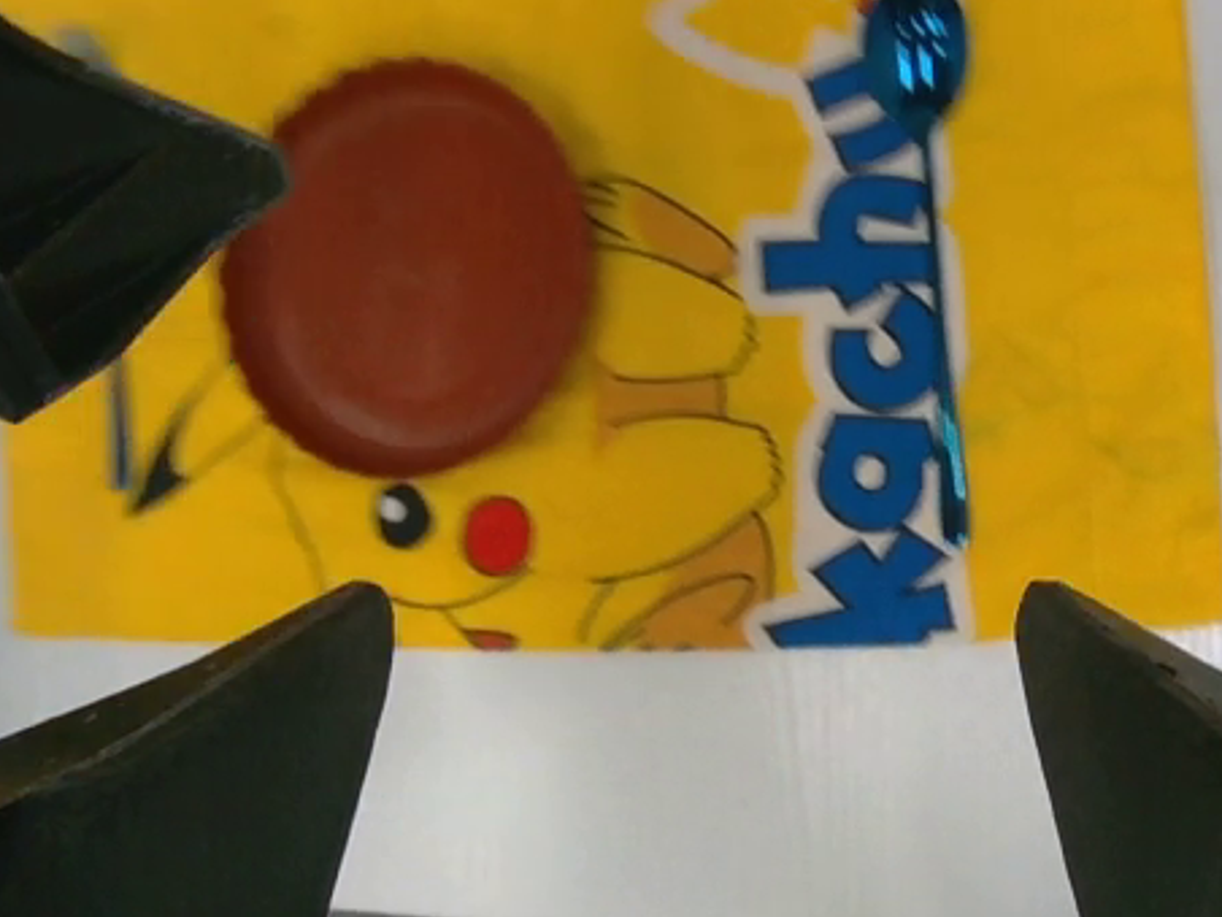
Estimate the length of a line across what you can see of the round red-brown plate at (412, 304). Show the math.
Physical size: about 17.6 cm
Edges: (335, 466), (490, 80)
Apparent size = sqrt((490 - 335)^2 + (466 - 80)^2) = 416 px
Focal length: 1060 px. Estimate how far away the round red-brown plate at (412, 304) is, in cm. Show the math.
Depth = focal length * physical size / apparent size = 1060 * 17.6 / 416 = 44.8 cm
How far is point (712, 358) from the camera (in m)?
0.42
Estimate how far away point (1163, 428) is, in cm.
37.8
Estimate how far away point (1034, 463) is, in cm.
39.0
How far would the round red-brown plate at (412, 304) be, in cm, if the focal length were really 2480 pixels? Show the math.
Depth = focal length * physical size / apparent size = 2480 * 17.6 / 416 = 104.9 cm
